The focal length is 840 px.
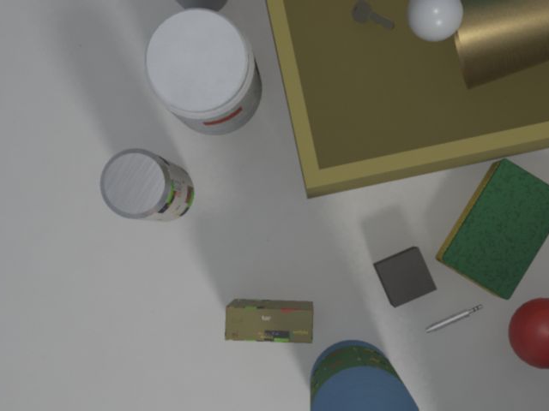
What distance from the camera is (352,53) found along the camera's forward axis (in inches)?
29.52

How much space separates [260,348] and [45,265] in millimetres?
207

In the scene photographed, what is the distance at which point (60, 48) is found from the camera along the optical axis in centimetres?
76.4

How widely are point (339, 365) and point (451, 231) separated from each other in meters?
0.184

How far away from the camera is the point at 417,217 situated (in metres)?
0.745

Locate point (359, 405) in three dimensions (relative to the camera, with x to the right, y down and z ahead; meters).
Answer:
(0.054, 0.127, 0.527)

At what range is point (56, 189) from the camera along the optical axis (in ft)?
2.493

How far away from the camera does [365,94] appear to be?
748 mm

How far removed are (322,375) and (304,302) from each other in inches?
4.27

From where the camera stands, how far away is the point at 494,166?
0.720 metres

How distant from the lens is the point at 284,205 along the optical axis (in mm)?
751

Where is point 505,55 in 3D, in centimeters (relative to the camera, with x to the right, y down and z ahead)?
(18.3, -11.9, 65.6)

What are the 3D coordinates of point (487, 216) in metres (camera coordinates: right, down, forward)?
(0.180, 0.009, 0.703)

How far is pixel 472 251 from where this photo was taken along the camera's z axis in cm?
70.2

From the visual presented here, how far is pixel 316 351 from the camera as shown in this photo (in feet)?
2.444

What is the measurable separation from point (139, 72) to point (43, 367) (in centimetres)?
27.9

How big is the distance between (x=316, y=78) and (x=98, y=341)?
30.7cm

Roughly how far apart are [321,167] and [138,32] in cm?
20.6
